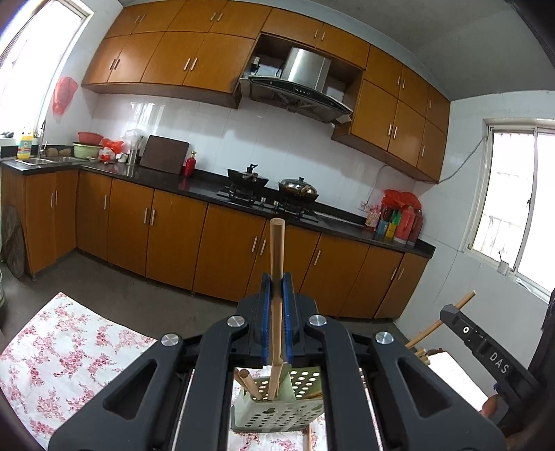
**Farther one, the spot at (146, 320) or the spot at (312, 296)?**
spot at (312, 296)

**Depth to the spot at (240, 126), please. In m, please. Just the number.**
1.7

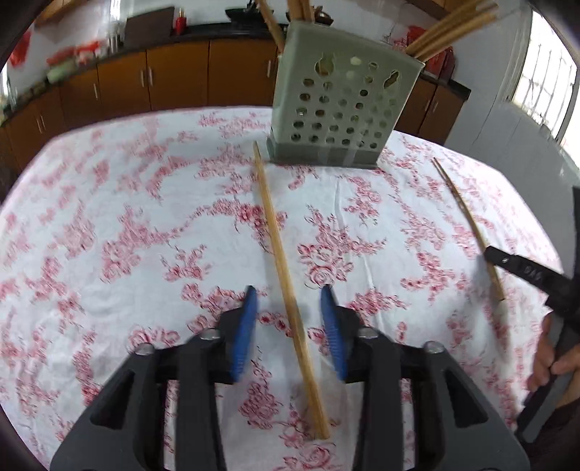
**Farther one, the spot at (422, 205) or the spot at (106, 215)?**
spot at (422, 205)

**Depth to the spot at (451, 107), please. In m, please. Just the number.**
1.2

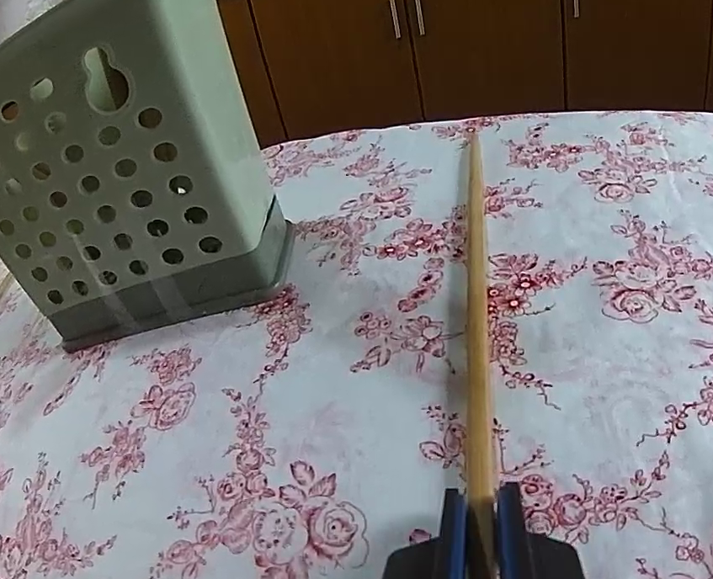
**Farther one, the spot at (527, 150) or the spot at (653, 512)?**
spot at (527, 150)

**Depth to the spot at (286, 115), please. In m, please. Just the number.**
1.3

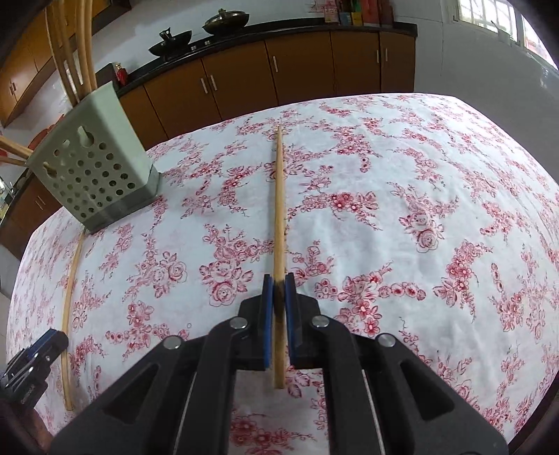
**Farther one, the spot at (258, 391) or the spot at (294, 114)?**
spot at (294, 114)

